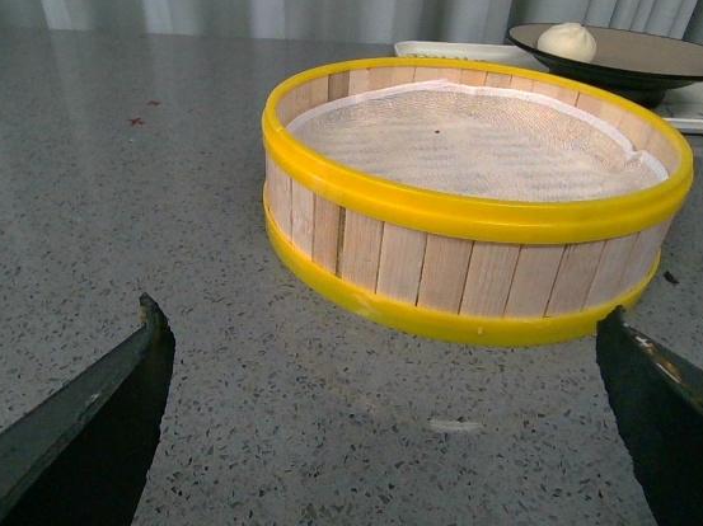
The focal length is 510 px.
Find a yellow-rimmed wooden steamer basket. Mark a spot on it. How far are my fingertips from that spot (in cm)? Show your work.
Where the fingertips would meet: pixel (379, 335), depth ~ 10.2 cm
Yellow-rimmed wooden steamer basket: pixel (444, 266), depth ~ 19.5 cm
Forward = object depth - fingertip depth = 19.5 - 10.2 = 9.3 cm
Right of the fingertips ~ 3.3 cm
Down from the fingertips ~ -0.7 cm
Distance = sqrt(forward**2 + right**2 + down**2) = sqrt(9.3**2 + 3.3**2 + (-0.7)**2) = 9.9 cm
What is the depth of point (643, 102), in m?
0.490
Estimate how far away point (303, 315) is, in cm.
22.3
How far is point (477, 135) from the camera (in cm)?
34.1
